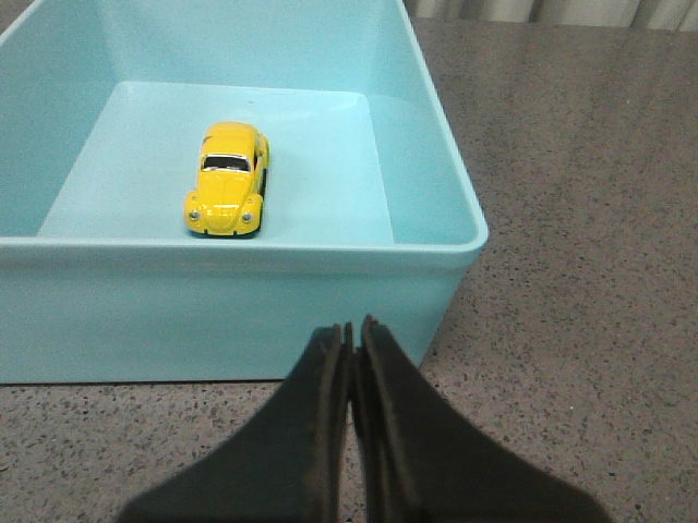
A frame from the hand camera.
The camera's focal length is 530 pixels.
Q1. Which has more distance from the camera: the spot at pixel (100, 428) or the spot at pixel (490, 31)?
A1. the spot at pixel (490, 31)

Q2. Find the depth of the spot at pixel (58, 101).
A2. 354 millimetres

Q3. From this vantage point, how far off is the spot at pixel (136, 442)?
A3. 239 millimetres

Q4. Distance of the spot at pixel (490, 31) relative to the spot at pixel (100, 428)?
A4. 587 millimetres

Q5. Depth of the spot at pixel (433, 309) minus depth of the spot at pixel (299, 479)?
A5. 168 millimetres

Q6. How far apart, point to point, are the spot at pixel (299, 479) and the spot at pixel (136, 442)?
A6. 208 millimetres

